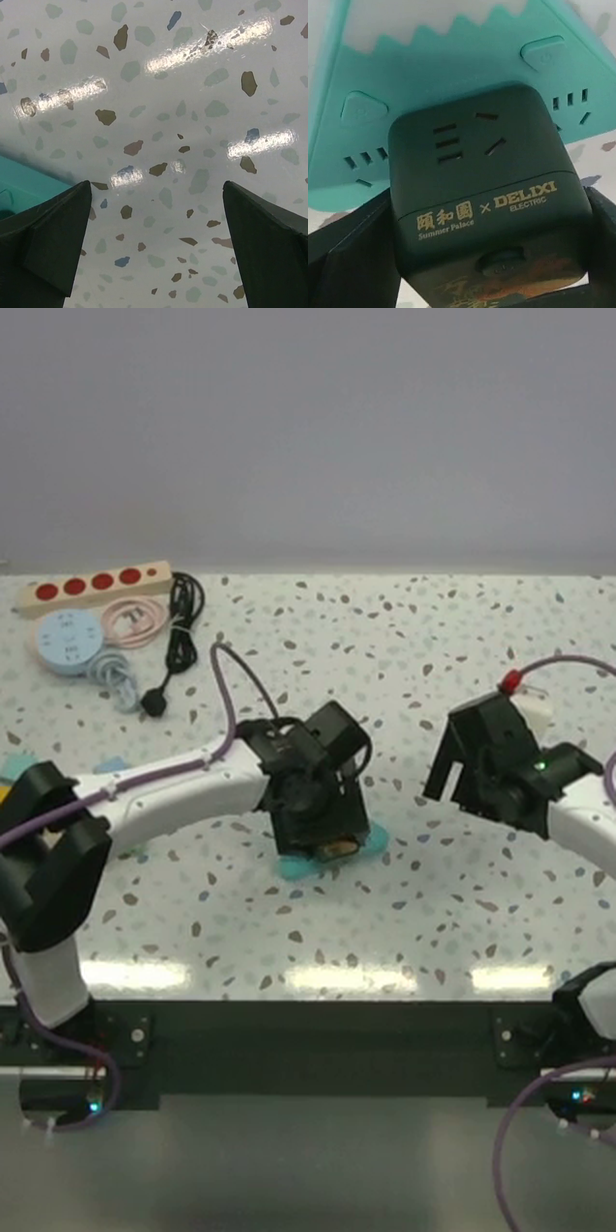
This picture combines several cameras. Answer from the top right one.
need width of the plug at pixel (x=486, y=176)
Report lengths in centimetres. Around 5.6 cm, I'd say.
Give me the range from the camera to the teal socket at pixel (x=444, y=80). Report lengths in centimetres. That's 12.9 cm.
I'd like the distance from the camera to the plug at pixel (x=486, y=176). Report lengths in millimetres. Maybe 115 mm.
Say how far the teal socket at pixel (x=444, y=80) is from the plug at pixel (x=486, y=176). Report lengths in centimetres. Around 3.8 cm, point to point.
